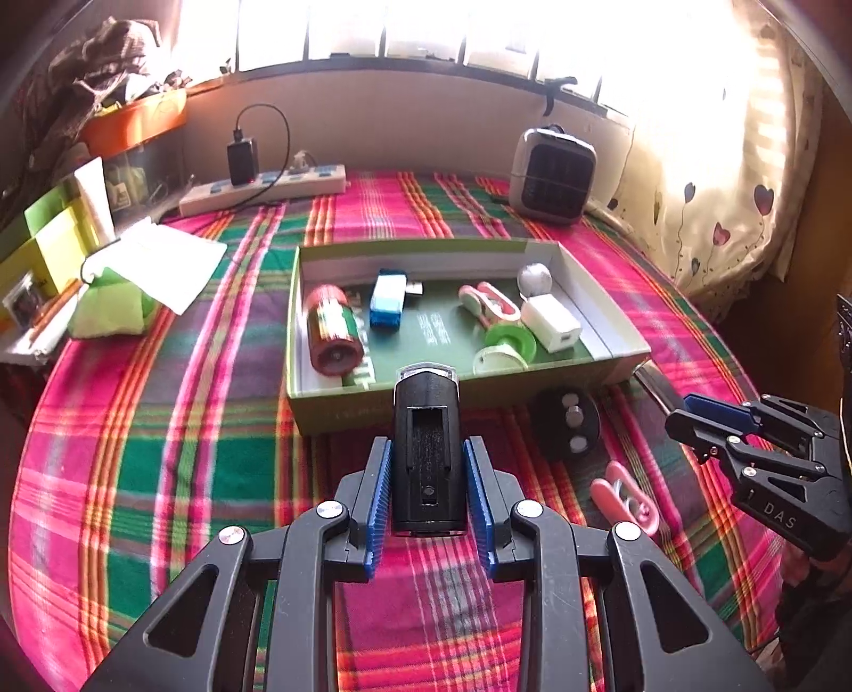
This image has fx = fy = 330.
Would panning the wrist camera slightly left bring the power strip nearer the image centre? yes
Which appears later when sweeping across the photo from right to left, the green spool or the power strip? the power strip
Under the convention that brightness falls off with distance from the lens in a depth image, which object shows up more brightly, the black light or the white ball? the black light
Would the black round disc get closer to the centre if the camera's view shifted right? yes
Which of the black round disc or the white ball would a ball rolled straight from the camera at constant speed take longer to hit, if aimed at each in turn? the white ball
